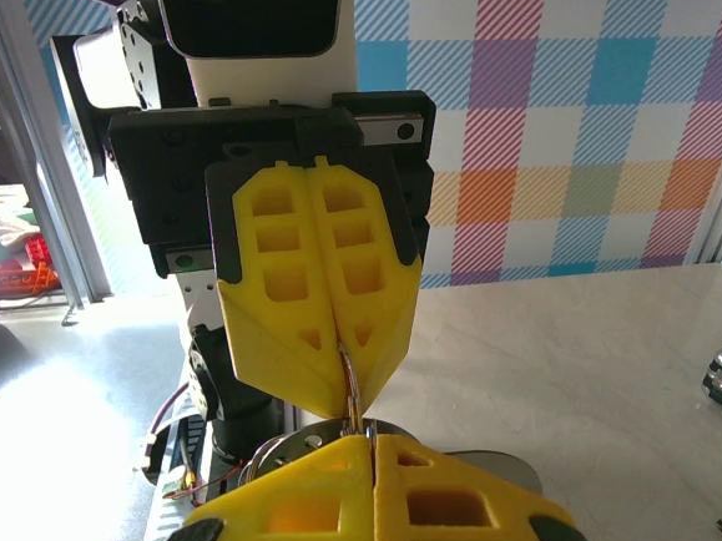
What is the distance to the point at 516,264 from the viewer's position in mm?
818

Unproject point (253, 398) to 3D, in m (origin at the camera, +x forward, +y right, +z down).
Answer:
(0.408, -0.090, 0.107)

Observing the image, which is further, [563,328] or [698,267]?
[698,267]

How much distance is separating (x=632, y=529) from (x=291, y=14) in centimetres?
47.4

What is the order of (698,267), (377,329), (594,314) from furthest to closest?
(698,267), (594,314), (377,329)

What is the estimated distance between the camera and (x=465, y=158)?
0.71 metres

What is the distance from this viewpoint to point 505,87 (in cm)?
66.4

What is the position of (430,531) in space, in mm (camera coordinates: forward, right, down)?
(60, 9, 33)

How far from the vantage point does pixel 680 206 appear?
31.91 inches

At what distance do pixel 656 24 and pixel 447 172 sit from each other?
0.34 meters

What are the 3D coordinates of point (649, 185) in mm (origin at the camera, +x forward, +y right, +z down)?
(780, 463, -137)

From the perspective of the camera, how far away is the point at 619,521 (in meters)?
0.41

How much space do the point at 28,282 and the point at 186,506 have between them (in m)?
0.52

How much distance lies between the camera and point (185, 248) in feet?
0.55

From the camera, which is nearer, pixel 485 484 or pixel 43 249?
pixel 485 484

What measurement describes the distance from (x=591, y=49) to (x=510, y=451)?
0.53 meters

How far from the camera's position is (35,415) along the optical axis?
525 mm

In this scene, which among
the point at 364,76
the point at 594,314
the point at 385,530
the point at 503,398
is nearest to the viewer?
the point at 385,530

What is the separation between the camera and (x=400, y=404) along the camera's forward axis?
53.7cm

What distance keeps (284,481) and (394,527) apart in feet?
0.07

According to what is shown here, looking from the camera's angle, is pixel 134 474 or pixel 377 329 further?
pixel 134 474

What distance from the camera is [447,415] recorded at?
20.55 inches

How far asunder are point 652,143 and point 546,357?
39.7cm
